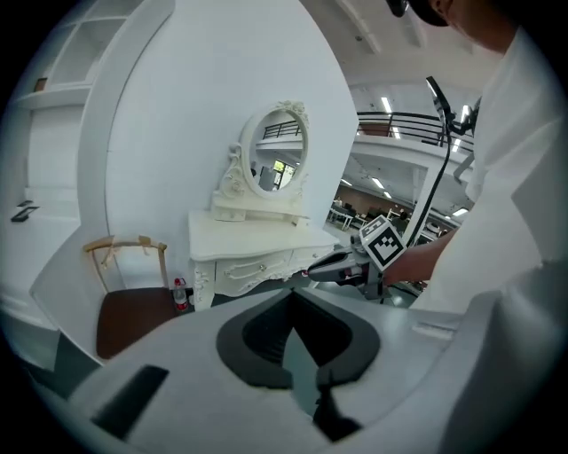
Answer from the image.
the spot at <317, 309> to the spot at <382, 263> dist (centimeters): 18
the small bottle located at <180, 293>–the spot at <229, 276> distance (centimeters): 67
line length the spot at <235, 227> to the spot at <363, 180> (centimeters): 647
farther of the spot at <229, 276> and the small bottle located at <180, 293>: small bottle located at <180, 293>
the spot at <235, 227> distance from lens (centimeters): 72
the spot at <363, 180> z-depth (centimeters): 549
